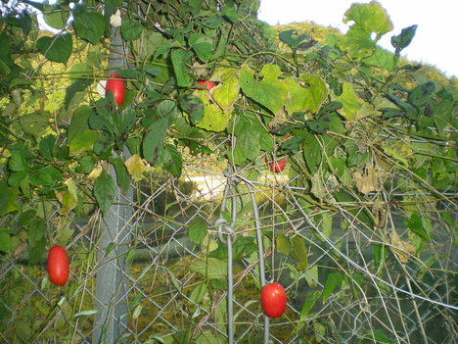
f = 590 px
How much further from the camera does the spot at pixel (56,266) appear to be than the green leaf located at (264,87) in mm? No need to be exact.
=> 137 mm
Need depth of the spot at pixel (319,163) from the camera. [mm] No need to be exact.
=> 839 mm
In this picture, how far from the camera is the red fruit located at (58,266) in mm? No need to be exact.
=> 916 mm
